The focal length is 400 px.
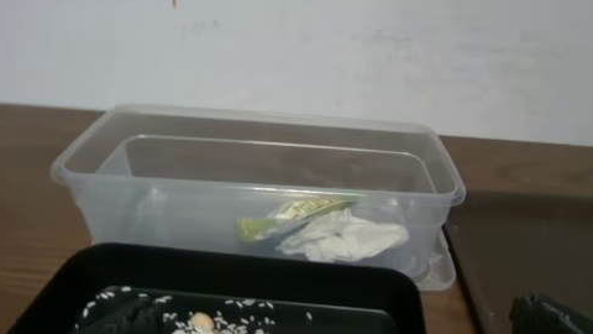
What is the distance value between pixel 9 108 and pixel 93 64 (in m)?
0.152

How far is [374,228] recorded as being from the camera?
1.045 feet

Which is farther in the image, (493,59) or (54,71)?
(54,71)

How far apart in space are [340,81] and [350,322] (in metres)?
0.367

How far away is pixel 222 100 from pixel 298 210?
349mm

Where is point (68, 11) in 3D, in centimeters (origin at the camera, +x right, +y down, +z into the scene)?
(-30.2, -20.7, 56.7)

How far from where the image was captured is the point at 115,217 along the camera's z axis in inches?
13.10

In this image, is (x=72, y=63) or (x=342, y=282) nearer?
(x=342, y=282)

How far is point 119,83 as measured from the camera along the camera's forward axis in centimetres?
61.3

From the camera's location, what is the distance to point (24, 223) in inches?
16.43

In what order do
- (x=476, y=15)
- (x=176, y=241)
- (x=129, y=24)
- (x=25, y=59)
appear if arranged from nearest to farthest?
(x=176, y=241)
(x=476, y=15)
(x=129, y=24)
(x=25, y=59)

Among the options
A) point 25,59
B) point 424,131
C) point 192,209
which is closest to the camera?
point 192,209

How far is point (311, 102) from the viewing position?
60.5cm

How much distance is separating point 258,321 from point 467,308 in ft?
0.588

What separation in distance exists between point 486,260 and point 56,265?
39.9 cm

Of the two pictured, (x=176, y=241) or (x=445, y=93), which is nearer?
(x=176, y=241)

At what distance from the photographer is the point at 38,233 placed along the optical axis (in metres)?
0.406

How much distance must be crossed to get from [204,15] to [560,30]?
48.9cm

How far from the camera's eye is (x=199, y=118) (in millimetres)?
417

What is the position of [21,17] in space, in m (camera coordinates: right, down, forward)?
(-0.367, -0.200, 0.576)

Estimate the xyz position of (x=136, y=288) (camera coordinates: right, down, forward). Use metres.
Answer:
(-0.132, 0.102, 0.345)

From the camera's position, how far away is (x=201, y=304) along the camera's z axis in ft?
1.089

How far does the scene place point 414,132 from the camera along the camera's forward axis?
15.55 inches
